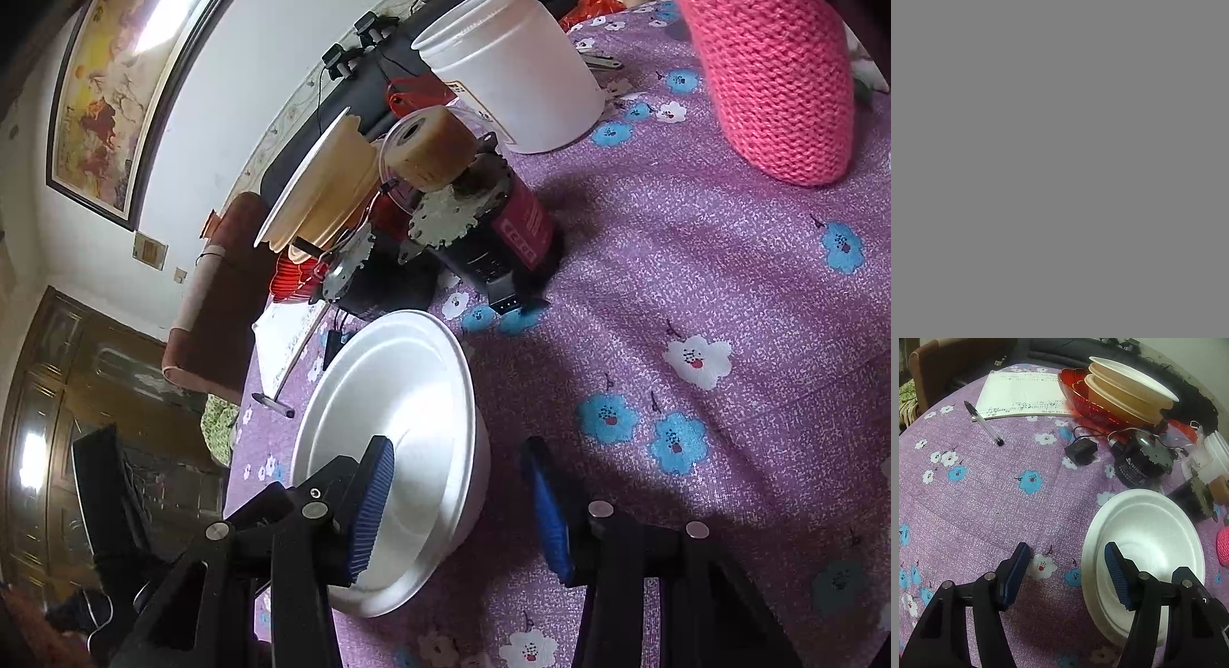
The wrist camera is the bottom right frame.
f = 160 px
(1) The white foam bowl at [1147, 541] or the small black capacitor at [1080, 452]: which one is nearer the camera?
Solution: Pretty sure it's the white foam bowl.
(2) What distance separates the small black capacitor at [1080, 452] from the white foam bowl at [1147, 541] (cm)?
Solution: I'd say 12.1 centimetres.
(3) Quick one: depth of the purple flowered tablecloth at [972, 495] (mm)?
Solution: Looks like 134 millimetres.
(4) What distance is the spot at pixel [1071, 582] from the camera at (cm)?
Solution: Roughly 12.0 centimetres from the viewpoint.
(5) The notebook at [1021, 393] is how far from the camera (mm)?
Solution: Looks like 215 millimetres.
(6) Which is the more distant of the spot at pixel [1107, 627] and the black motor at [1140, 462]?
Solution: The black motor at [1140, 462], I'd say.
